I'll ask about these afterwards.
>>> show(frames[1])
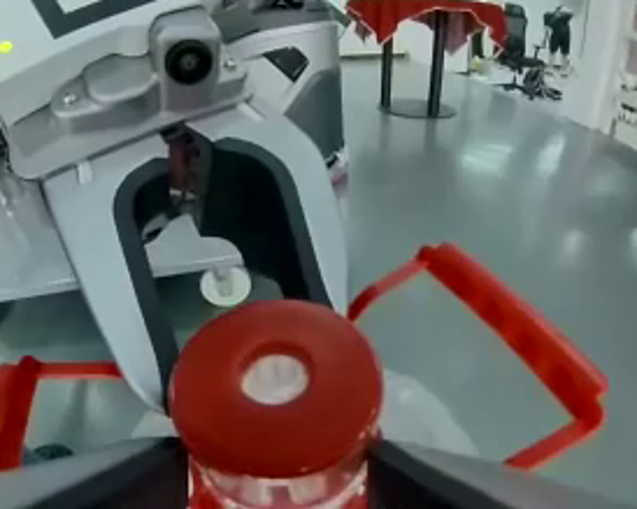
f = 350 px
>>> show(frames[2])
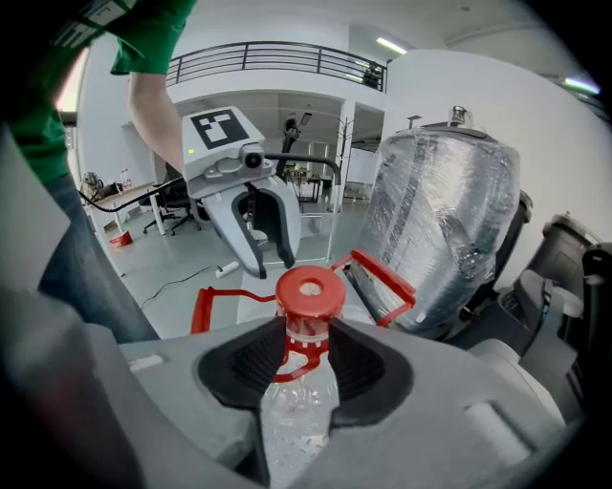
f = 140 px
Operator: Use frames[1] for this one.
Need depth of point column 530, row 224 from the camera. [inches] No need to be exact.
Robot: 47
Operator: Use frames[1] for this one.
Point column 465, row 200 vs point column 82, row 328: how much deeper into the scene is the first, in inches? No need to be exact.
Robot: 21
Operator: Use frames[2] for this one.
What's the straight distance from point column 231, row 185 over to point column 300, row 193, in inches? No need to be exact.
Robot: 115
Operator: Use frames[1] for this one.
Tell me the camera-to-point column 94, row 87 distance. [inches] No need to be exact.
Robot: 4
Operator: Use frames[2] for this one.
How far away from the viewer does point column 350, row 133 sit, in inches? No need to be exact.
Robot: 80
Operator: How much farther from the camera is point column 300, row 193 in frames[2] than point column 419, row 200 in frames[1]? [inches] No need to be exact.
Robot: 61
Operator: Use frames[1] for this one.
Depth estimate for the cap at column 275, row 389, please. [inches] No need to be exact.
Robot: 4
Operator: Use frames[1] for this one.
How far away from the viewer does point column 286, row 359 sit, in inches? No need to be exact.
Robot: 4
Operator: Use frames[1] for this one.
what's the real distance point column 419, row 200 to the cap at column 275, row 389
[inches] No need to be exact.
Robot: 51
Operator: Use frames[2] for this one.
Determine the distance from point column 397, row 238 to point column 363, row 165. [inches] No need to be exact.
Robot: 128
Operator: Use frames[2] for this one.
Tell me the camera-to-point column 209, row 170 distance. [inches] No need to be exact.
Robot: 5
